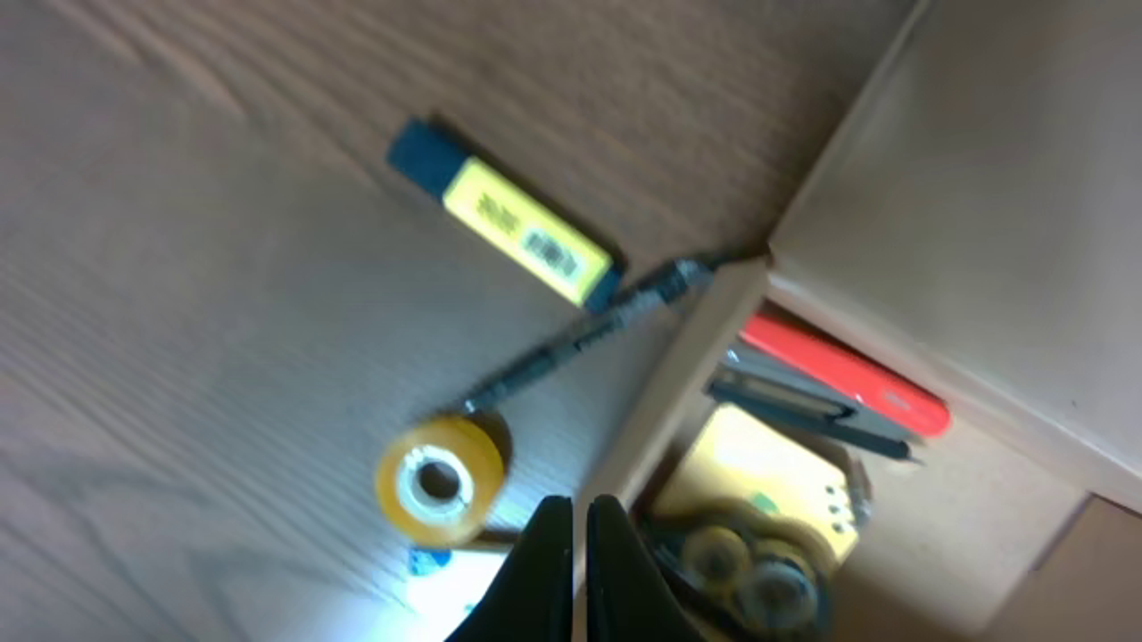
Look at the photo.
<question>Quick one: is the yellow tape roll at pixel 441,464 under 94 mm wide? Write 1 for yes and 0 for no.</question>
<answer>1</answer>
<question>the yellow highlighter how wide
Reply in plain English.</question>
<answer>The yellow highlighter measures 26 mm across.</answer>
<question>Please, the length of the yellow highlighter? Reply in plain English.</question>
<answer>The physical length of the yellow highlighter comes to roughly 115 mm.</answer>
